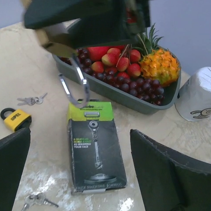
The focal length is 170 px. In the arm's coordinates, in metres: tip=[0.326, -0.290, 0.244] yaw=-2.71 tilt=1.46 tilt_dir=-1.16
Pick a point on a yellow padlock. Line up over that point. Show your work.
Yellow padlock: at (16, 118)
Where the gripper would land: (63, 186)
Gap right in the picture ≈ -0.111 m
Gap up in the picture ≈ 0.120 m
Picture right, in the arm's axes = (cos(yaw), sin(yaw)) = (cos(-2.71), sin(-2.71)) = (-0.908, -0.418)
Picture up, in the arm's axes = (-sin(yaw), cos(yaw)) = (0.418, -0.908)
Move = gap right · picture right + gap up · picture up = -0.111 · (-0.908, -0.418) + 0.120 · (0.418, -0.908) = (0.151, -0.063) m
Target = tip + move = (0.326, -0.290) + (0.151, -0.063) = (0.477, -0.353) m
Length of the move = √(0.151² + (-0.063)²) = 0.164 m
Lined up before the move (within 0.02 m)? 0.164 ≥ 0.02, so no
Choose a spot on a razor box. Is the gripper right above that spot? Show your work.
Razor box: at (95, 149)
Where the gripper would land: (63, 186)
Gap right in the picture ≈ 0.052 m
Gap up in the picture ≈ 0.059 m
Picture right, in the arm's axes = (cos(yaw), sin(yaw)) = (cos(-2.71), sin(-2.71)) = (-0.908, -0.418)
Picture up, in the arm's axes = (-sin(yaw), cos(yaw)) = (0.418, -0.908)
Move = gap right · picture right + gap up · picture up = 0.052 · (-0.908, -0.418) + 0.059 · (0.418, -0.908) = (-0.023, -0.075) m
Target = tip + move = (0.326, -0.290) + (-0.023, -0.075) = (0.303, -0.365) m
Length of the move = √((-0.023)² + (-0.075)²) = 0.078 m
Lined up (within 0.02 m)? 0.078 ≥ 0.02, so no
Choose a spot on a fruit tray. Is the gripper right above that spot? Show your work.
Fruit tray: at (121, 99)
Where the gripper would land: (63, 186)
Gap right in the picture ≈ 0.127 m
Gap up in the picture ≈ 0.202 m
Picture right, in the arm's axes = (cos(yaw), sin(yaw)) = (cos(-2.71), sin(-2.71)) = (-0.908, -0.418)
Picture up, in the arm's axes = (-sin(yaw), cos(yaw)) = (0.418, -0.908)
Move = gap right · picture right + gap up · picture up = 0.127 · (-0.908, -0.418) + 0.202 · (0.418, -0.908) = (-0.031, -0.237) m
Target = tip + move = (0.326, -0.290) + (-0.031, -0.237) = (0.295, -0.527) m
Length of the move = √((-0.031)² + (-0.237)²) = 0.239 m
Lined up (within 0.02 m)? 0.239 ≥ 0.02, so no
